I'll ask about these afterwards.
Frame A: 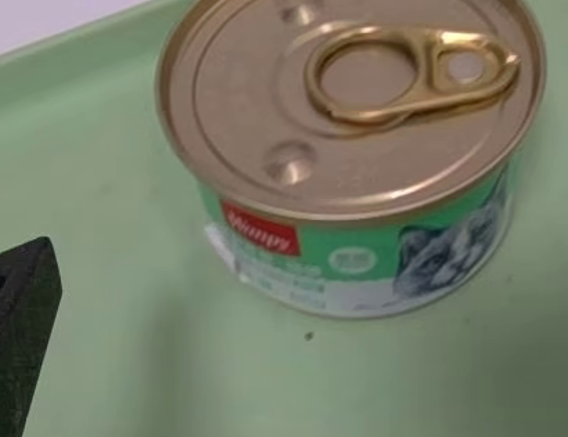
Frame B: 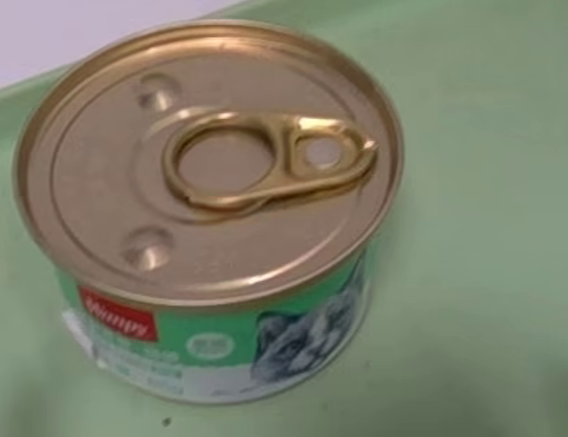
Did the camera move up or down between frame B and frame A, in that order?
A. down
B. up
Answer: A
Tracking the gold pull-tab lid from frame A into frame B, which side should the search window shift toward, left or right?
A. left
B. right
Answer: A
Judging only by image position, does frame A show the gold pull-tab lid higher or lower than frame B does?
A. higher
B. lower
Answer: A
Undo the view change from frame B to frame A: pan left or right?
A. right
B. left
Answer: A
